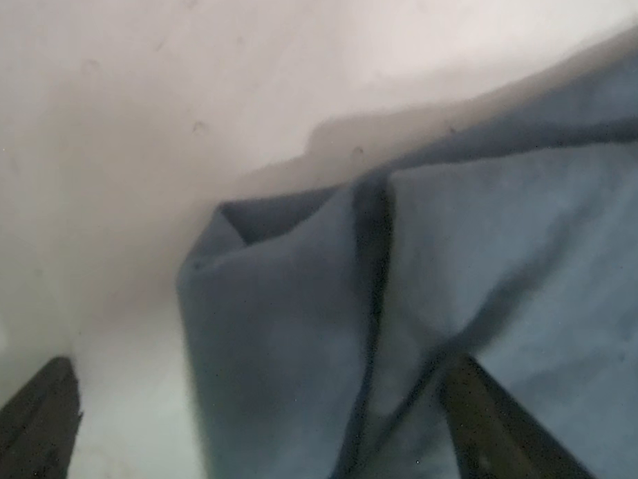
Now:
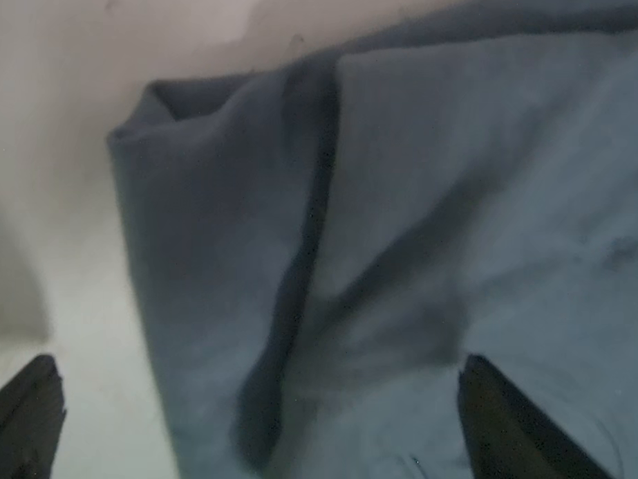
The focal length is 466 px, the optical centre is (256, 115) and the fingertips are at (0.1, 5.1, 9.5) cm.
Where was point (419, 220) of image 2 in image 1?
[468, 322]
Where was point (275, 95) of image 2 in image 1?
[345, 215]
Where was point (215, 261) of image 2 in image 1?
[290, 386]
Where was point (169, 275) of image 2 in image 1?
[242, 401]
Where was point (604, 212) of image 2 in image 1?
out of view
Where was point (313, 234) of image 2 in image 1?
[372, 346]
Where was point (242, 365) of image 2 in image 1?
out of view
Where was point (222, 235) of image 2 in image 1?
[298, 358]
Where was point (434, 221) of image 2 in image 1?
[481, 322]
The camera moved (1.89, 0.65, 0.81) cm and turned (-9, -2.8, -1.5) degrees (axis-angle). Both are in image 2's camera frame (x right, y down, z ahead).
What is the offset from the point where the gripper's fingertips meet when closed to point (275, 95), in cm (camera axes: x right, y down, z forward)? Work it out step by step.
Match in image 1: (345, 215)
Lens distortion: small
Corrected for the turn = (345, 215) rotated by (9, 2.8, 1.5) degrees = (365, 144)
Disparity in x = 365 − 275 = 90 px
Pixels from centre = 365 − 256 = 109 px
Depth = (focal length × move right − pixels from centre × move ahead) / disparity = (466 × 1.89 − 109 × 0.81) / 90 = (880.74 − 88.29) / 90 = 792.45 / 90 = 8.8 cm
Right of the camera = (x − centre x) × depth / focal length = (275 − 256) × 8.8 / 466 = 0.4 cm
Down from the camera = (y − centre y) × depth / focal length = (95 − 115) × 8.8 / 466 = -0.4 cm
From the fingertips = (right, down, depth) − fingertips = (0.4, -0.4, 8.8) − (0.1, 5.1, 9.5) = (0.3, -5.5, -0.7) cm
Between the fingers? no
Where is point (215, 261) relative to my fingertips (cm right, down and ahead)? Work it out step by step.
Match in image 1: (290, 386)
Lens distortion: small
Corrected for the turn = (290, 386) rotated by (9, 2.8, 1.5) degrees = (304, 297)
Disparity in x = 304 − 215 = 89 px
Pixels from centre = 304 − 256 = 48 px
Depth = (focal length × move right − pixels from centre × move ahead) / disparity = (466 × 1.89 − 48 × 0.81) / 89 = (880.74 − 38.88) / 89 = 841.86 / 89 = 9.5 cm
Right of the camera ≈ -0.8 cm
Down from the camera ≈ 2.8 cm
From the fingertips = (right, down, depth) − fingertips = (-0.8, 2.8, 9.5) − (0.1, 5.1, 9.5) = (-0.9, -2.3, 0.0) cm
Between the fingers? no
